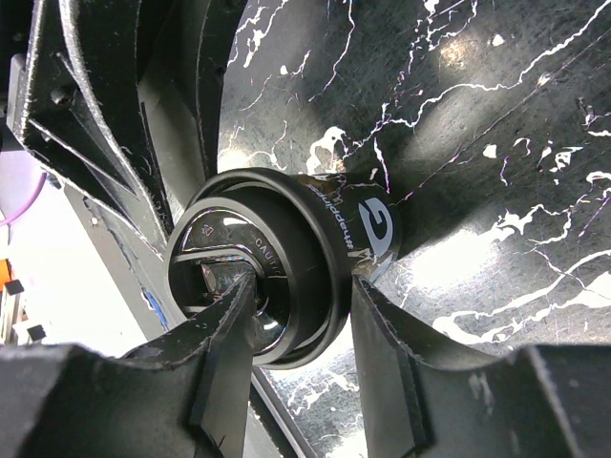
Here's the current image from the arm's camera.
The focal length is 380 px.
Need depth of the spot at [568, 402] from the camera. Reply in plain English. Measured from the camera, the spot at [568, 402] is 3.1 centimeters away.
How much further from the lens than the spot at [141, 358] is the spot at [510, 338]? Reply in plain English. The depth gap between the spot at [141, 358] and the farther spot at [510, 338] is 12.7 centimeters.
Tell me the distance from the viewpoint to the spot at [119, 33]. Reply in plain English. The camera sees the spot at [119, 33] at a depth of 11.2 centimeters.
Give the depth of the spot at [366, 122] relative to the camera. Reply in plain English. The camera sees the spot at [366, 122] at a depth of 21.5 centimeters.
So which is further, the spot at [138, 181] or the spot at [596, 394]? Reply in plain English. From the camera's viewpoint, the farther of the spot at [138, 181] and the spot at [596, 394] is the spot at [138, 181].
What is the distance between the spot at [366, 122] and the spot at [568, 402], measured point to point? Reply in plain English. Taking depth into account, the spot at [366, 122] and the spot at [568, 402] are 20.0 centimeters apart.
